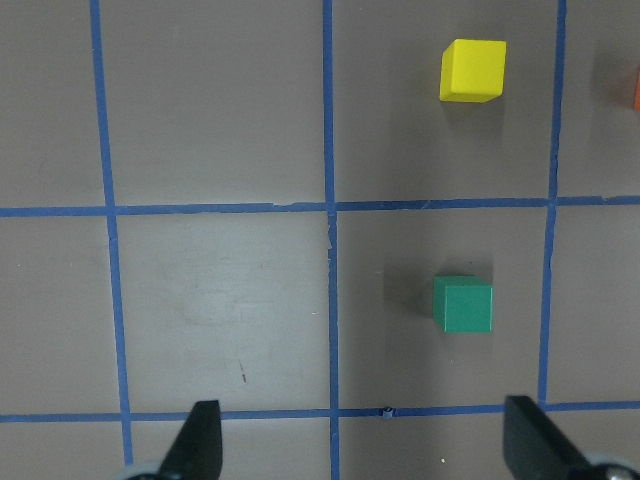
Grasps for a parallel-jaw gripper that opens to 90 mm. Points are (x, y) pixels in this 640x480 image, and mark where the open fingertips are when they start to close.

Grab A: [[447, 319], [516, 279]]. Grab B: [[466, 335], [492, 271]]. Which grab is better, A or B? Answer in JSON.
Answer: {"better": "B", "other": "finger_hits_object"}

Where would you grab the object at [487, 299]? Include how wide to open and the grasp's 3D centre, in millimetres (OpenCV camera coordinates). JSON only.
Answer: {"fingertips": [[455, 338], [461, 263]], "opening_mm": 83, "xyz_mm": [146, 64, 497]}

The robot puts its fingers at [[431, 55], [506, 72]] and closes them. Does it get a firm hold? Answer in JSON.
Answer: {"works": true}

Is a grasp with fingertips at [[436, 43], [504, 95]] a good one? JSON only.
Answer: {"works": true}

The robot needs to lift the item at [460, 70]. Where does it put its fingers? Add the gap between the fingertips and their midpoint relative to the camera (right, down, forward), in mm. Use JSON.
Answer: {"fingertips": [[427, 65], [508, 84]], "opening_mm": 85, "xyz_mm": [146, -168, 467]}

